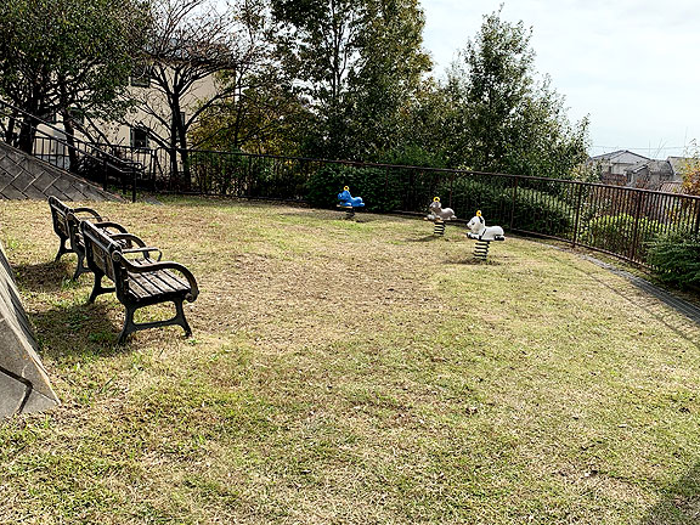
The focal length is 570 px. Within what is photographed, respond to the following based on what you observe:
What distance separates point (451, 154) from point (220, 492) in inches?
623

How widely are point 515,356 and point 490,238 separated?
4.19 meters

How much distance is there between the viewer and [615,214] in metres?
9.95

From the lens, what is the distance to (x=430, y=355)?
15.4ft

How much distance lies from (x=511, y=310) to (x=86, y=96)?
12.5 m

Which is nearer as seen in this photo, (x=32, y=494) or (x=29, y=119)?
(x=32, y=494)

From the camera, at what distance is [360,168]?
1490 centimetres

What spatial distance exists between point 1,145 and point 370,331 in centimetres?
900

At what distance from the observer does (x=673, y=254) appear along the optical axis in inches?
297

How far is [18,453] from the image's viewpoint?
2.95 m

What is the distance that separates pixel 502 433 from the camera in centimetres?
346

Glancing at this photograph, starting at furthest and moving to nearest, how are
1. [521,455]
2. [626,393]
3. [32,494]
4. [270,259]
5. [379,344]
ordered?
1. [270,259]
2. [379,344]
3. [626,393]
4. [521,455]
5. [32,494]

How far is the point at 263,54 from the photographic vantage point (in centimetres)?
1757

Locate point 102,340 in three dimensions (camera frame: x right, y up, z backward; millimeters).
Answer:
(-1873, -594, -4431)

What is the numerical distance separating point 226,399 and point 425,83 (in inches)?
841

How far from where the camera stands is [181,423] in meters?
3.37

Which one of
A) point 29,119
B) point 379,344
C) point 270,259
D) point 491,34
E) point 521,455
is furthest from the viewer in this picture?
point 491,34

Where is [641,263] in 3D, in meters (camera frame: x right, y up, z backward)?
(4.66, -0.01, -9.02)

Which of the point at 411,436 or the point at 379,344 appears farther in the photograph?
the point at 379,344

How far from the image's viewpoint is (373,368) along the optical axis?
14.3 ft

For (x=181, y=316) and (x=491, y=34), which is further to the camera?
(x=491, y=34)

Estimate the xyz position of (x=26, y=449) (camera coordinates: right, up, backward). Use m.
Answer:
(-1.65, -0.95, -2.99)

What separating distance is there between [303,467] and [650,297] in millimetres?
5853
